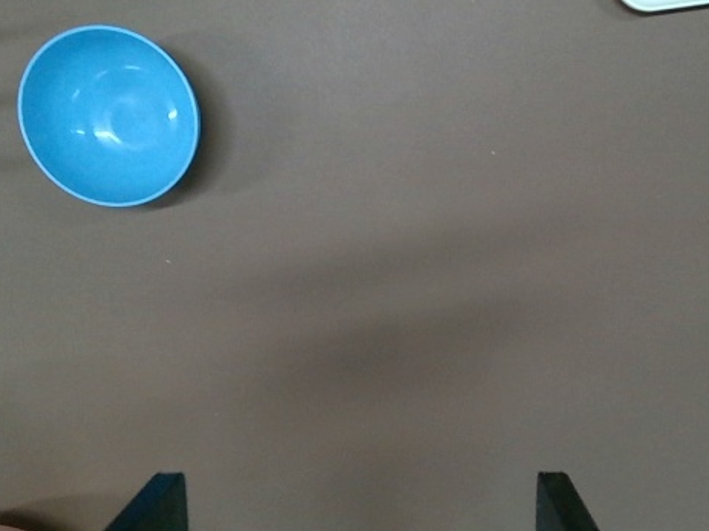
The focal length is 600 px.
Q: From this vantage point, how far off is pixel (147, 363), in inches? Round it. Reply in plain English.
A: 23 in or so.
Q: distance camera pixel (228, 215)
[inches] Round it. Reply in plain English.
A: 21 in, roughly.
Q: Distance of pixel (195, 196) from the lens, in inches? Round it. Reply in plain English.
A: Depth: 21 in.
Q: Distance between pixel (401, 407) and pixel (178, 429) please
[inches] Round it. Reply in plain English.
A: Around 9 in, point to point.
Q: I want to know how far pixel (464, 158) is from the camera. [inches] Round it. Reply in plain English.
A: About 20 in.
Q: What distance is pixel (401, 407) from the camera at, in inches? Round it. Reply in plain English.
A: Somewhere near 23 in.
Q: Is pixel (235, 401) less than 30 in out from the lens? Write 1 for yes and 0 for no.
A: 1
